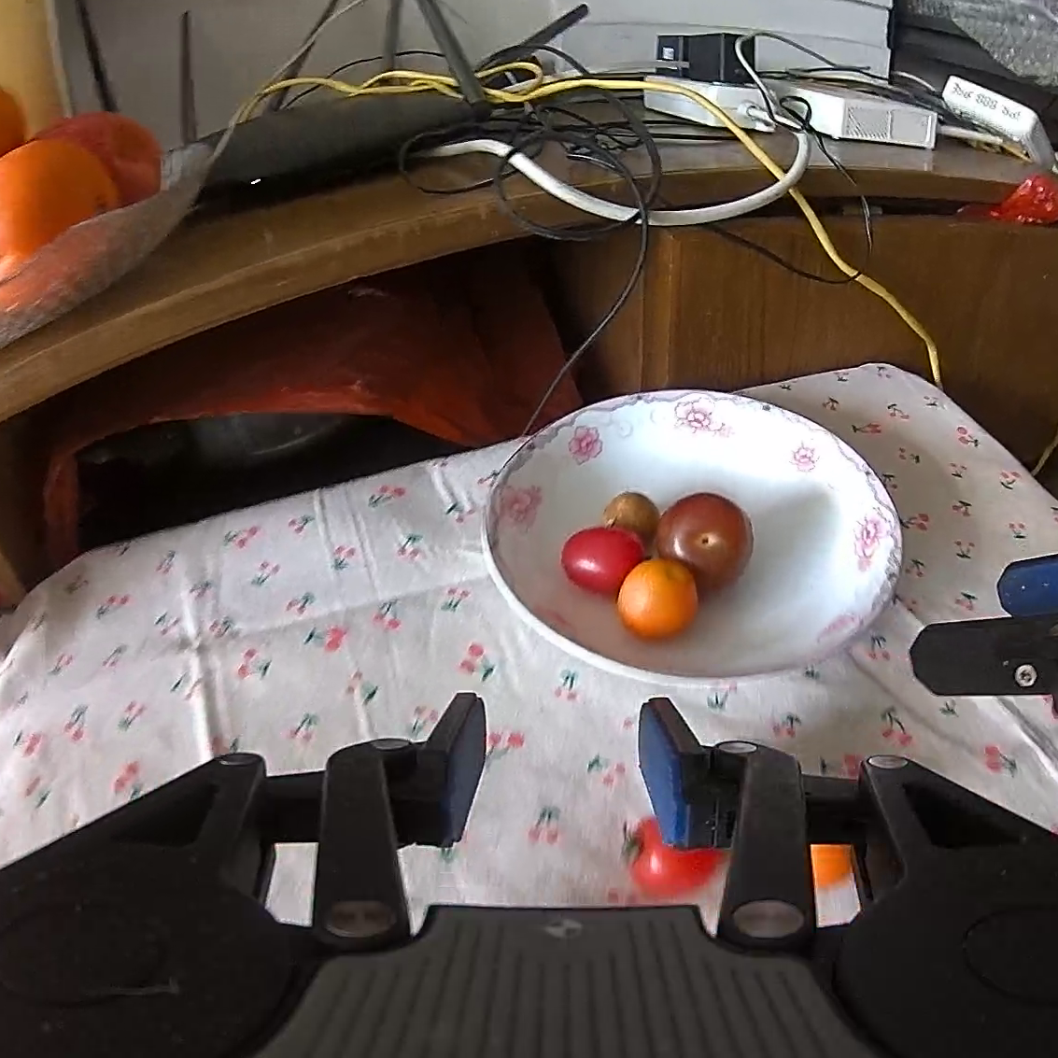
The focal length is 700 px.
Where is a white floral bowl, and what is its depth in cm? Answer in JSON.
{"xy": [839, 482], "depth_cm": 29.6}
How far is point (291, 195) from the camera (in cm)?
31.7
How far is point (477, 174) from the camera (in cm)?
30.1
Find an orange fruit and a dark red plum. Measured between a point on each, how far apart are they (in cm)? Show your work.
Orange fruit: pixel (831, 865), depth ≈ 18.2 cm
Dark red plum: pixel (705, 535), depth ≈ 25.7 cm
Difference across the image ≈ 10.3 cm
Depth difference = 25.7 − 18.2 = 7.5 cm
Total distance = √(difference across the image² + depth difference²) = √(10.3² + 7.5²) = 12.7 cm
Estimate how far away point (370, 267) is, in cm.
26.3
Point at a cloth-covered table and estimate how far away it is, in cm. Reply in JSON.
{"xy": [232, 613], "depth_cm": 28.1}
